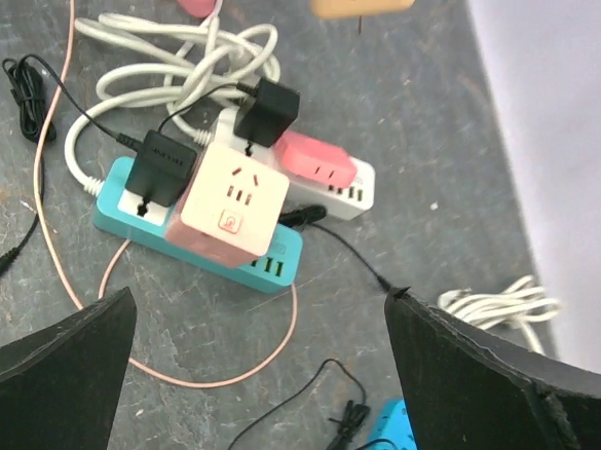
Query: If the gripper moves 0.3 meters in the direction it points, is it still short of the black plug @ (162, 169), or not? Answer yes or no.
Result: no
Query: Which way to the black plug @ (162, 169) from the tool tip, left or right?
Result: left
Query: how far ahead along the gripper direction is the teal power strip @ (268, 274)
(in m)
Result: 0.120 meters
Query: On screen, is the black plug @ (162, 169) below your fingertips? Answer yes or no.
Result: no
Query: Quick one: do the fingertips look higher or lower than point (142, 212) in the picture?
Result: lower
